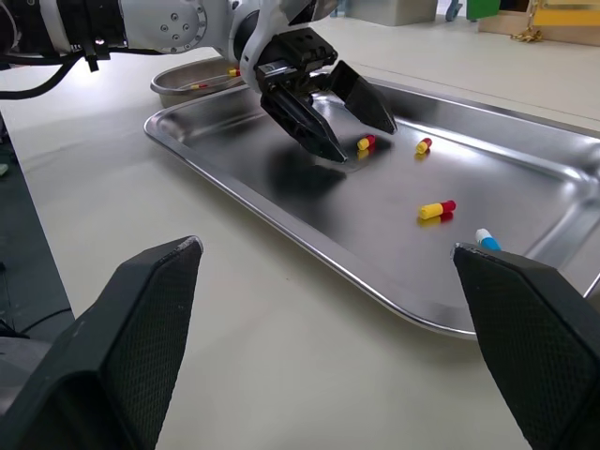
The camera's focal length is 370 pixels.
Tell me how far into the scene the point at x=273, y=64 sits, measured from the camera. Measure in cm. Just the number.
26.7
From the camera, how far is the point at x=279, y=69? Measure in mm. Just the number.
264
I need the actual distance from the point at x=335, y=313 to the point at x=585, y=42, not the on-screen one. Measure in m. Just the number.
0.612
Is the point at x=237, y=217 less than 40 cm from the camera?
Yes
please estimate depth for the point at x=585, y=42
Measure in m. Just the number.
0.522
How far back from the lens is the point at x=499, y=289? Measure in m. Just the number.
0.081
